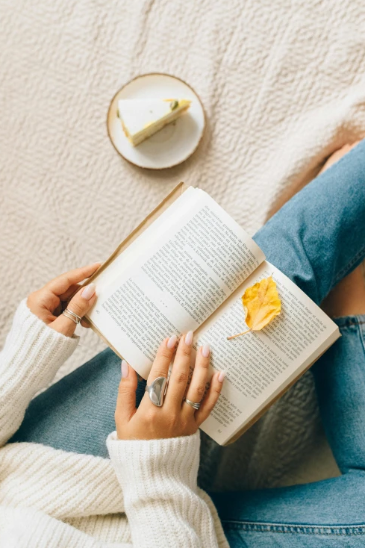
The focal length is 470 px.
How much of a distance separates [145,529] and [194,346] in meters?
0.22

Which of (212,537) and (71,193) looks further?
(71,193)

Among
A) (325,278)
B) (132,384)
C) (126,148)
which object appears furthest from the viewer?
(126,148)

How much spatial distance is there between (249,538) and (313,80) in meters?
0.75

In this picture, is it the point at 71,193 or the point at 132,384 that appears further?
the point at 71,193

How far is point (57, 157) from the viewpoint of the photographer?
0.87 meters

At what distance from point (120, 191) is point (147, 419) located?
45cm

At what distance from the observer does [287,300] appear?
0.59m

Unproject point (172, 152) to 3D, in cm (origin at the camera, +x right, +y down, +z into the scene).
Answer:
(-2, -21, 82)

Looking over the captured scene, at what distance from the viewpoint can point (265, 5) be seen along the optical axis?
33.5 inches

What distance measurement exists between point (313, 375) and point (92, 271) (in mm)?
414

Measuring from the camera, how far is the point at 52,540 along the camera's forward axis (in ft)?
1.72

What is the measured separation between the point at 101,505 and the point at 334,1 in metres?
0.89

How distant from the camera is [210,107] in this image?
2.81ft

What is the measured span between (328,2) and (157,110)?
0.37m

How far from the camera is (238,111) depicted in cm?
86

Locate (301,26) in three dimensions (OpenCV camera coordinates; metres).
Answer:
(0.21, -0.44, 0.84)

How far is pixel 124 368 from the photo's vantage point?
0.58 metres

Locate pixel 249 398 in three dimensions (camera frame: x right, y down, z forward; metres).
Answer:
(0.09, 0.16, 0.60)

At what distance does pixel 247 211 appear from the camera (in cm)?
85

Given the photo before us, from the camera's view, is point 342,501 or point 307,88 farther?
point 307,88

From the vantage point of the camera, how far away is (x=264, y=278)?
60 cm

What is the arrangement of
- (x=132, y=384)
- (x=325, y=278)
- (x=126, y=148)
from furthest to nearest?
(x=126, y=148) > (x=325, y=278) > (x=132, y=384)
